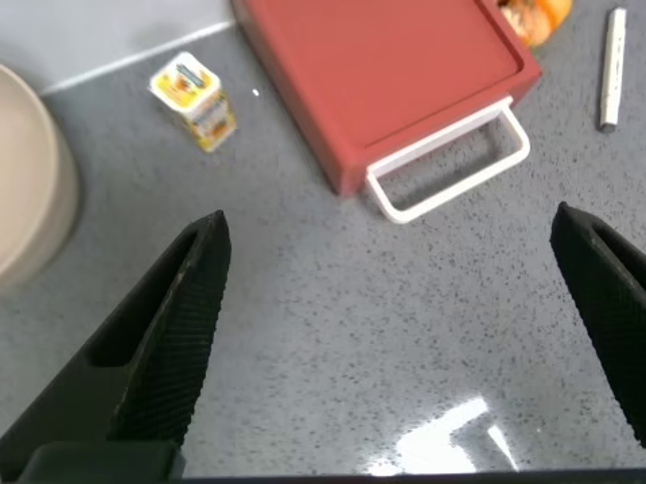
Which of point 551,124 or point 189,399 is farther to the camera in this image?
point 551,124

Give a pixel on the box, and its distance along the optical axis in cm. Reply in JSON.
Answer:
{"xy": [378, 74], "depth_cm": 35.8}

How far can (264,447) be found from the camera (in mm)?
364

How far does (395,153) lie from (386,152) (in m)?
0.017

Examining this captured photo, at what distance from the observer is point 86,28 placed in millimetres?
390

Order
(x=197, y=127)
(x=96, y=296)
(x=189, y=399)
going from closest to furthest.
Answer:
(x=189, y=399)
(x=197, y=127)
(x=96, y=296)

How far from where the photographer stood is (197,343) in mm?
98

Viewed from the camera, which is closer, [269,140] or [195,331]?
[195,331]

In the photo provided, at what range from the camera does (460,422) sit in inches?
14.49

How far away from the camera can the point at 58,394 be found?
0.235 feet

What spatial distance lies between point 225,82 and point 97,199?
0.534ft

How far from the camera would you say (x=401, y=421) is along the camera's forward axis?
368 millimetres

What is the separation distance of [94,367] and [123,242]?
1.159ft

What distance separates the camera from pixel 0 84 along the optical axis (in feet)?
1.127

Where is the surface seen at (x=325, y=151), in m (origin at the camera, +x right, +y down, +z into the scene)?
(0.003, -0.075, 0.361)

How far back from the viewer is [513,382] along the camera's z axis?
37.5cm

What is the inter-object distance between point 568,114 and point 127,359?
18.95 inches

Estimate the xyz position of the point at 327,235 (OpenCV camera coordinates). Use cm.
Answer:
(0.5, -0.6, 40.2)
